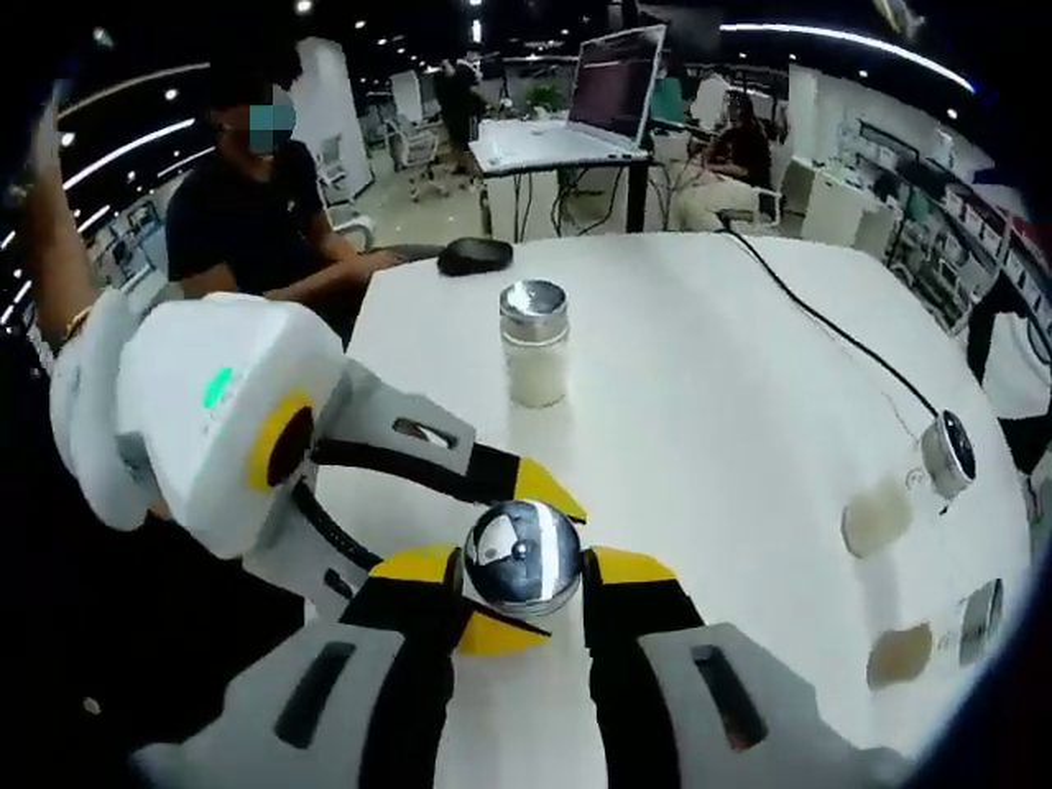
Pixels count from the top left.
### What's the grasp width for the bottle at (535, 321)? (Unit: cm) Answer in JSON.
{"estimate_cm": 4.2}

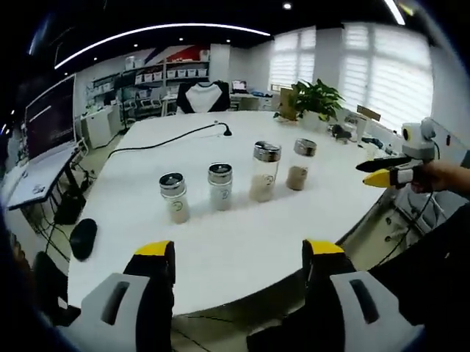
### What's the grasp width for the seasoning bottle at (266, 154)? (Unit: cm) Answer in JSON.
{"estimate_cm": 4.6}

